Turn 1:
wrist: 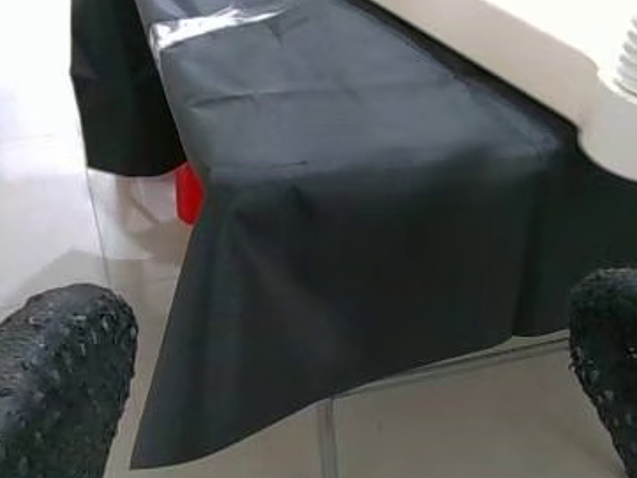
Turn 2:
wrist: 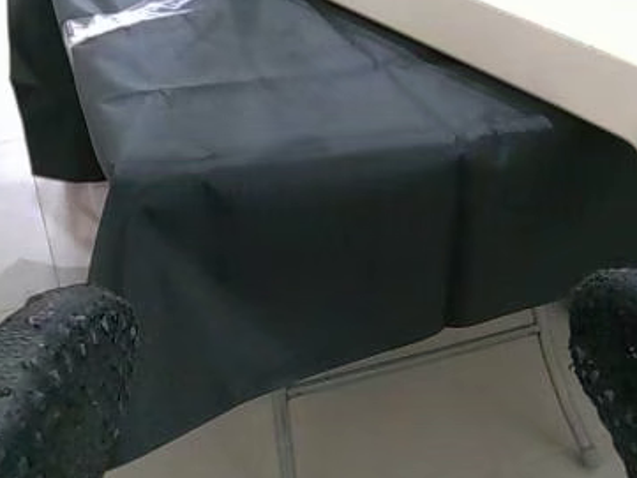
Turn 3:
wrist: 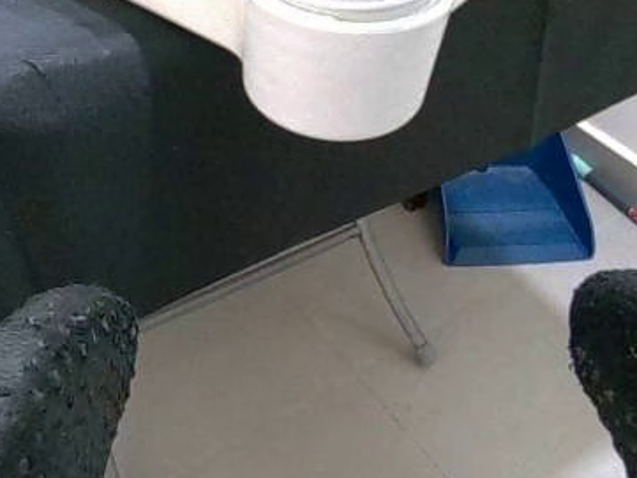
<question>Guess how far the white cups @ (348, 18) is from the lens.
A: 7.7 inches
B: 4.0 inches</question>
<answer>A</answer>
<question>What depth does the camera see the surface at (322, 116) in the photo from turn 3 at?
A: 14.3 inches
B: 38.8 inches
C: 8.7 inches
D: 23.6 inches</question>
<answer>C</answer>
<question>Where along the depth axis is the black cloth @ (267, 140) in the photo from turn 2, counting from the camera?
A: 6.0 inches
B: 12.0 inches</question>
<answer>B</answer>
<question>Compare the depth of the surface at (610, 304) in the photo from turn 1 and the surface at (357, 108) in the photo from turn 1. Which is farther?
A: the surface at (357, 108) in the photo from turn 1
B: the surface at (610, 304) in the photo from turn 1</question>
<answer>A</answer>
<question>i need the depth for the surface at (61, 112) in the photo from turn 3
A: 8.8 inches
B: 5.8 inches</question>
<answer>A</answer>
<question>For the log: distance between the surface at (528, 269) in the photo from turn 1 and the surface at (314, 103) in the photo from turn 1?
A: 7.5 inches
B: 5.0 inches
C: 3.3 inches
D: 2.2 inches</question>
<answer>B</answer>
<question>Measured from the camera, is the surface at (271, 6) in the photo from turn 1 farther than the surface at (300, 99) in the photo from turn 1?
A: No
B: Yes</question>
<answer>B</answer>
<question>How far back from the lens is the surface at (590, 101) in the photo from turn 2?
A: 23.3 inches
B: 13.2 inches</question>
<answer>B</answer>
